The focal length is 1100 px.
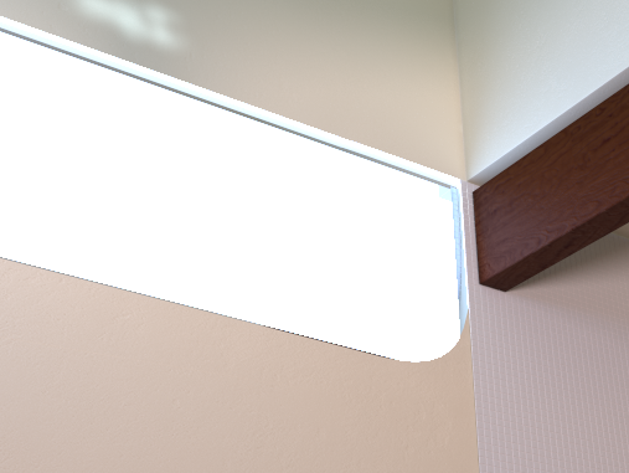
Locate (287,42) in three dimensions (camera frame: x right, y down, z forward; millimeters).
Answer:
(-73, -502, 2919)

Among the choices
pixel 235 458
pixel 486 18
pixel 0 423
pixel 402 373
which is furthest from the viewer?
pixel 486 18

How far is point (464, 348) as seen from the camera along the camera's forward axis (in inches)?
106

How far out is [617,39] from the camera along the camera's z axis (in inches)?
105

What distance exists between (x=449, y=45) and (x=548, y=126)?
61 centimetres

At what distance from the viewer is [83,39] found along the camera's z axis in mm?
2550

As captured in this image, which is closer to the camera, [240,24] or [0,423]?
[0,423]

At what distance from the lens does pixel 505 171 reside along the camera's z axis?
2893mm

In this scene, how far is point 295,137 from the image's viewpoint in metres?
2.79

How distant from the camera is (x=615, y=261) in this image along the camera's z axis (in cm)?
319

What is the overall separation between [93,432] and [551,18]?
65.0 inches

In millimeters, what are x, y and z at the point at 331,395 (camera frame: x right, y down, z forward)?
(38, 349, 2402)

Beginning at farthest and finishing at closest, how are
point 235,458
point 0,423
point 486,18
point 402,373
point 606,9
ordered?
point 486,18, point 606,9, point 402,373, point 235,458, point 0,423

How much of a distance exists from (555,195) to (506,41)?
0.59 meters

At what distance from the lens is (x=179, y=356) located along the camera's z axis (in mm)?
2240

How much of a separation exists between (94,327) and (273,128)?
2.67 feet

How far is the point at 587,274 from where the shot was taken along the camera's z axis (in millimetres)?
3085

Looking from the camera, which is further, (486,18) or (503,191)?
(486,18)

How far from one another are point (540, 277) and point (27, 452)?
154 cm

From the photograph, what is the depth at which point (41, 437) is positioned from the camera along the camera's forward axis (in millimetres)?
1994

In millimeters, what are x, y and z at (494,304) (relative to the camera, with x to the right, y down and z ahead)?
(459, 175, 2821)

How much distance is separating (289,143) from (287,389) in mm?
731
